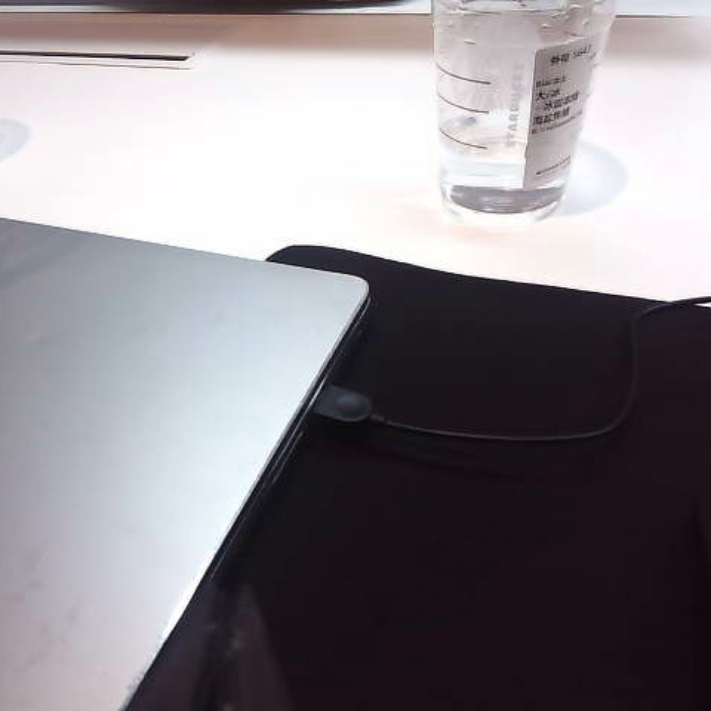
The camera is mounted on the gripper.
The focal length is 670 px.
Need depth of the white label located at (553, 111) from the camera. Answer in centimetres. roughly 30.9 cm
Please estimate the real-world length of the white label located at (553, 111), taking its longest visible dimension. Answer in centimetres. roughly 7.1 cm
